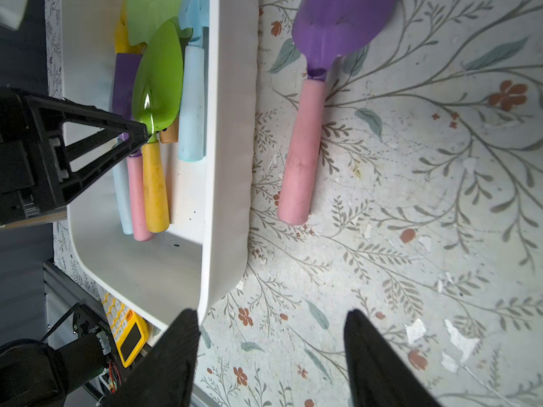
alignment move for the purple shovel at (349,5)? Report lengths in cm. 4.6 centimetres right / 10.2 centimetres up
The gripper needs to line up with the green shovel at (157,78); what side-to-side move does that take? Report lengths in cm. 11.3 centimetres left
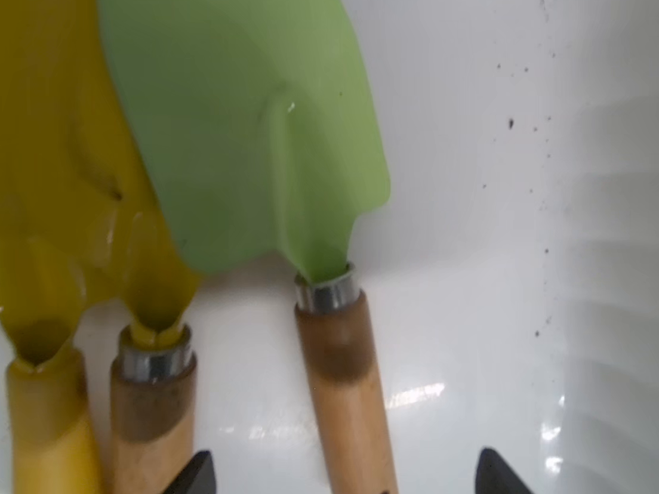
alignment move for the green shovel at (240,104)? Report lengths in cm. 2.5 centimetres left / 7.2 centimetres up
